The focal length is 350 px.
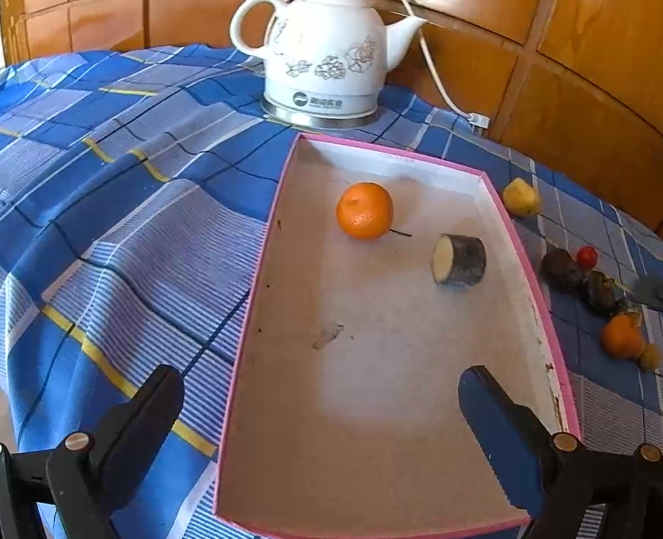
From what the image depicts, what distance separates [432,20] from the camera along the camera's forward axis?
41.1cm

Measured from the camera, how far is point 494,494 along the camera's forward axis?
14.5 cm

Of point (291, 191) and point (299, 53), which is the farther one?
point (299, 53)

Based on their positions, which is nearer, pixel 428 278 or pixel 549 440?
pixel 549 440

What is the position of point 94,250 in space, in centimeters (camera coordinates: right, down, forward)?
(-17.1, -1.3, 20.8)

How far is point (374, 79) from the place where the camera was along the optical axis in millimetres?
359

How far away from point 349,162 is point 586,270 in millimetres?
269

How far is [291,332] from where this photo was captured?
0.640 ft

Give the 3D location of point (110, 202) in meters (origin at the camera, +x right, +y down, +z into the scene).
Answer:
(-0.177, -0.054, 0.235)

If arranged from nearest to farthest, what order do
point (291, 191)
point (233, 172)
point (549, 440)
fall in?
1. point (549, 440)
2. point (291, 191)
3. point (233, 172)

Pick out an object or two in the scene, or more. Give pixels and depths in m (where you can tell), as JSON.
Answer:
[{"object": "white ceramic kettle", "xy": [330, 49], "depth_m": 0.316}, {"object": "small red fruit", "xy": [586, 257], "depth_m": 0.297}, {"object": "white cord", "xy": [431, 66]}, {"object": "yellow fruit", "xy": [521, 197], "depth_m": 0.319}, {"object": "pink-rimmed shallow box", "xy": [544, 325], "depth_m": 0.199}]

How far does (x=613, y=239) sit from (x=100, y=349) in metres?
0.568

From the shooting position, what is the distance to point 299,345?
0.623ft

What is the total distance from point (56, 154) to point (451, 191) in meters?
0.441

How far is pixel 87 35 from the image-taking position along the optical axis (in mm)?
608

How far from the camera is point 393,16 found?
1.396ft

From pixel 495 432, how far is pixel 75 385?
0.190 metres

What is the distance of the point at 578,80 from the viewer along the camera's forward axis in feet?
1.207
